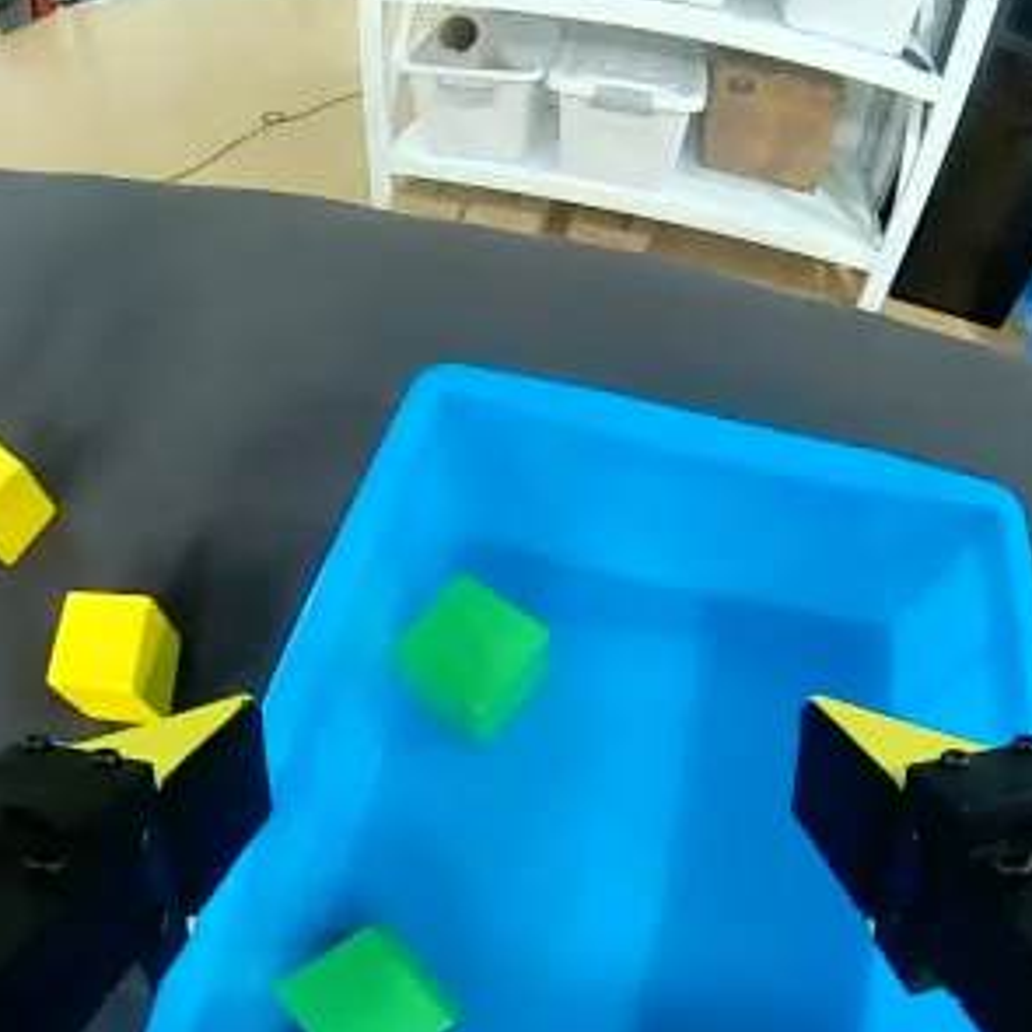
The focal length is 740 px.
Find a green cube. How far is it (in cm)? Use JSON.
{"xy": [470, 652], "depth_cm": 18.2}
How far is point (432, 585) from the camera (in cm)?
21.2
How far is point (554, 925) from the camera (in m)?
0.164
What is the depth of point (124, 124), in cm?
181.8
